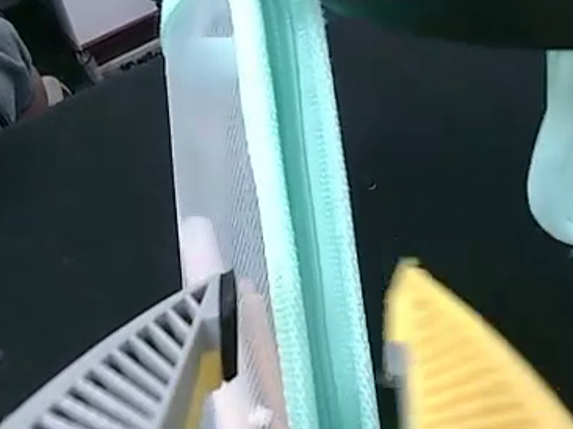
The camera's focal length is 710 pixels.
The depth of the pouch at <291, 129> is 147 mm.
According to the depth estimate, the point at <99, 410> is 96 mm from the camera.
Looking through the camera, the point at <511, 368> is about 102 mm away.
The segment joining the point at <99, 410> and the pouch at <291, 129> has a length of 72 mm.
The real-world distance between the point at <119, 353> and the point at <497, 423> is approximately 54 mm.
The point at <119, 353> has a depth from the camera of 107 mm.
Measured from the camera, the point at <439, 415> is 96 mm away.
